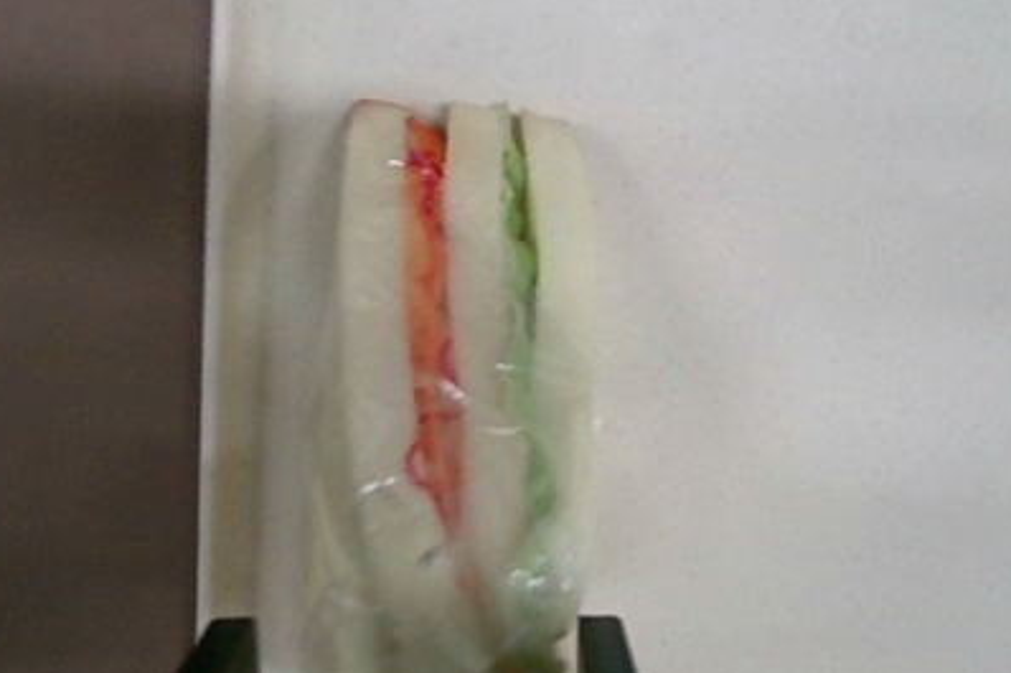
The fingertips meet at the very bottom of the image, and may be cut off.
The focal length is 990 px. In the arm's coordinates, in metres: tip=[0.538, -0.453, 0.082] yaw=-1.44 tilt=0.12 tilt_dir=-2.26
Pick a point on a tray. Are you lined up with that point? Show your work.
Tray: pixel (969, 151)
Where the gripper would land: (470, 650)
Error right in the image ~ 0.121 m
Error up in the image ~ 0.075 m
Image right, in the arm's axes = (cos(yaw), sin(yaw)) = (cos(-1.44), sin(-1.44)) = (0.130, -0.991)
Image up, in the arm's axes = (-sin(yaw), cos(yaw)) = (0.991, 0.130)
Move = error right * image right + error up * image up = 0.121 * (0.130, -0.991) + 0.075 * (0.991, 0.130) = (0.090, -0.110) m
Goal = tip + move = (0.538, -0.453) + (0.090, -0.110) = (0.628, -0.563) m
Length of the move = sqrt(0.090**2 + (-0.110)**2) = 0.142 m
Lined up (within 0.02 m)? 0.142 >= 0.02, so no
